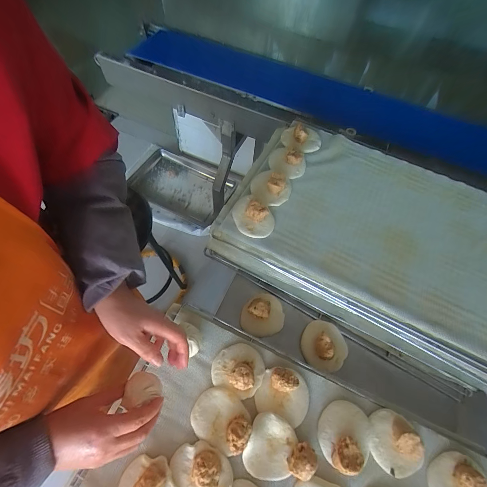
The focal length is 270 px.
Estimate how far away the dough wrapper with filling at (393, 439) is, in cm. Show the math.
Endpoints: (396, 412), (396, 478)
Physical size ~ 10.3 cm
Size in the image = 478 - 412 = 66 px
Distance = focal length * physical size / size in the image = 270 * 10.3 / 66 = 42.1 cm
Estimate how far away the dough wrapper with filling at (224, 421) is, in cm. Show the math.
Endpoints: (194, 403), (249, 438)
Physical size ~ 10.2 cm
Size in the image = sqrt((249 - 194)**2 + (438 - 403)**2) = 65 px
Distance = focal length * physical size / size in the image = 270 * 10.2 / 65 = 42.4 cm
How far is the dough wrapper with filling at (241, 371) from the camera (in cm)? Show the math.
Endpoints: (214, 357), (261, 381)
Physical size ~ 9.0 cm
Size in the image = sqrt((261 - 214)**2 + (381 - 357)**2) = 53 px
Distance = focal length * physical size / size in the image = 270 * 9.0 / 53 = 45.8 cm
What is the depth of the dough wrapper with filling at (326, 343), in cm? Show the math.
Endpoints: (323, 320), (323, 372)
Physical size ~ 10.1 cm
Size in the image = 372 - 320 = 52 px
Distance = focal length * physical size / size in the image = 270 * 10.1 / 52 = 52.4 cm
